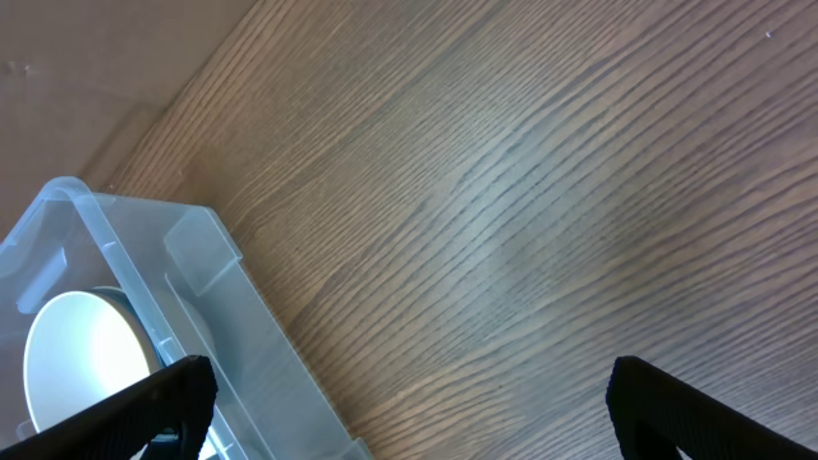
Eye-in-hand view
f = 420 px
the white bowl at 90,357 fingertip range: 42.4 centimeters
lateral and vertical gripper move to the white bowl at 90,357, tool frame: left 29.8 centimeters, then down 19.9 centimeters
